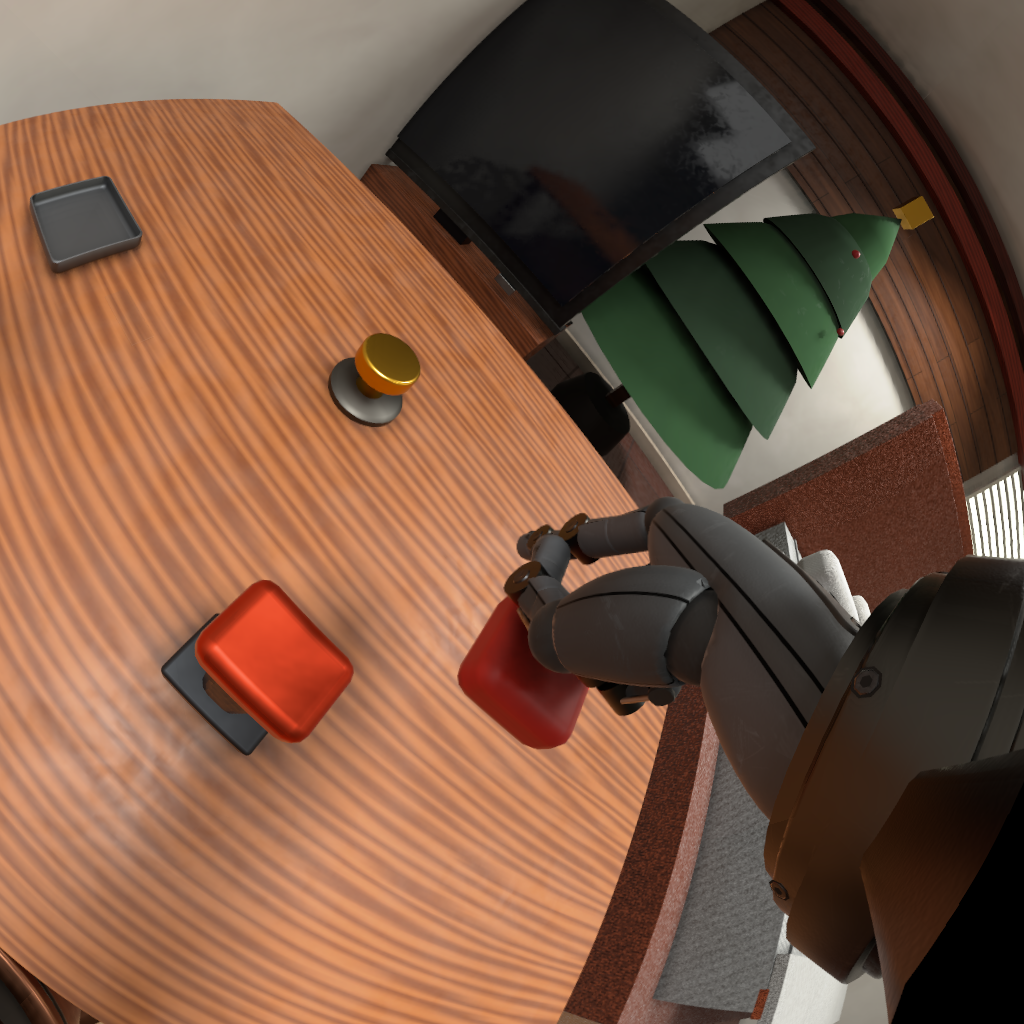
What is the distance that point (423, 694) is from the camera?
0.358 metres

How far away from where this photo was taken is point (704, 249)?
137.9cm

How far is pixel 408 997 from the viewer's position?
0.198m

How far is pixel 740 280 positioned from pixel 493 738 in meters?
1.632

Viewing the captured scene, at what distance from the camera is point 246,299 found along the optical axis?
378mm

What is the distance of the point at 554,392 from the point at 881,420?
85.93 inches

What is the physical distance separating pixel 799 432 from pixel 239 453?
9.932 feet

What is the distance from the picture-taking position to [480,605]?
1.457 ft

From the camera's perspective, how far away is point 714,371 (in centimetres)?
143.6

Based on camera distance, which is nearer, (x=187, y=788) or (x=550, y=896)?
(x=187, y=788)

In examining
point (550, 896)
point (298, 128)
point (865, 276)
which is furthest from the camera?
point (865, 276)

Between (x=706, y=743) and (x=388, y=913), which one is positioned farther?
(x=706, y=743)

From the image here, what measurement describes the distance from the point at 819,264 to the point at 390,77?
1563 millimetres

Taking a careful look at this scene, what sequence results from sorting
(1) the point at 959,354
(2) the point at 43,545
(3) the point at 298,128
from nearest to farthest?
1. (2) the point at 43,545
2. (3) the point at 298,128
3. (1) the point at 959,354

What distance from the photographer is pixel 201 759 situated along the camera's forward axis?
0.214m

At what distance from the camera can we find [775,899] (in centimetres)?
3.6

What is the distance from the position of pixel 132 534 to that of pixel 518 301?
1.491m

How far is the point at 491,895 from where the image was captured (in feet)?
0.981

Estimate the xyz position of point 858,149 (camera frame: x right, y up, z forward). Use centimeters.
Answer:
(189.9, 198.6, 129.4)

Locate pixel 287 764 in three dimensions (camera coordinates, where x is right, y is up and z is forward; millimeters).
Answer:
(-161, -181, 254)

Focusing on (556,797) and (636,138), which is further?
(636,138)

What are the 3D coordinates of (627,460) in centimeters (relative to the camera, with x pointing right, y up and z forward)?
(72.4, 32.3, 270.4)

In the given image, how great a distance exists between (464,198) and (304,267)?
3.611 feet
